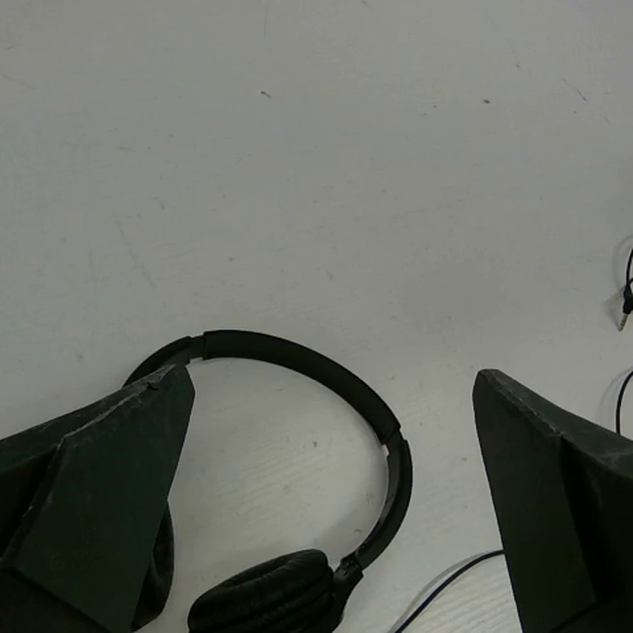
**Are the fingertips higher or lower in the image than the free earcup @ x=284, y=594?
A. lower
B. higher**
B

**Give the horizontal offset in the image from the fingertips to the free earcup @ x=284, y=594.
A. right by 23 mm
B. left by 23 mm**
B

